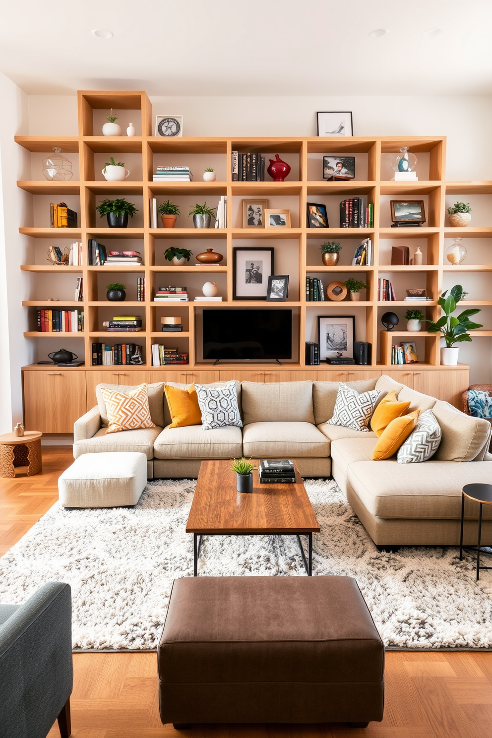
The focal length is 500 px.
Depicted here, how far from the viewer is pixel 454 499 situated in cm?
266

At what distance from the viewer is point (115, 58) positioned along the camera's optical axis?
13.7 ft

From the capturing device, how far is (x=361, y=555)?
270cm

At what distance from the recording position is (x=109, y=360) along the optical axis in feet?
16.6

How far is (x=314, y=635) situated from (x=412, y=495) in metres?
1.34

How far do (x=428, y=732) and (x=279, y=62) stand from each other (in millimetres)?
4629

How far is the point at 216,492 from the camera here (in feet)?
9.23

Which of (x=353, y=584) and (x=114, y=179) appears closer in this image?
(x=353, y=584)

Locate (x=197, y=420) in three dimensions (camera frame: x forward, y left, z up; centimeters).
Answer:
(414, 40, -43)

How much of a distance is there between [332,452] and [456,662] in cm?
192

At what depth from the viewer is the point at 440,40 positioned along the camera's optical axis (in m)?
3.87

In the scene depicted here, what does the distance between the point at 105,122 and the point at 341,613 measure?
5072 mm

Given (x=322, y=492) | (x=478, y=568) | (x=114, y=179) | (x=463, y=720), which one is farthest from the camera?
(x=114, y=179)

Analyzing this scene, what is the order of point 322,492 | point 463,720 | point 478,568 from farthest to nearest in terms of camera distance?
point 322,492, point 478,568, point 463,720

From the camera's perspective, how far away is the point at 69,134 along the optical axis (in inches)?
199

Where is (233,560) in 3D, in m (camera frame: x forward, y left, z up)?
(2.67, 0.07, -1.02)

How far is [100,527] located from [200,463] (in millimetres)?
982

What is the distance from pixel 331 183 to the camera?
4.78 m

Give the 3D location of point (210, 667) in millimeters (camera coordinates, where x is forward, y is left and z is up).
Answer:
(1517, 108, -908)

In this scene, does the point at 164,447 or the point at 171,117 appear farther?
the point at 171,117

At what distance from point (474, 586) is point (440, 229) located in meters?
3.57

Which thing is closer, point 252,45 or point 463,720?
point 463,720

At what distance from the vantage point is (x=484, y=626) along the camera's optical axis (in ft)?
6.95
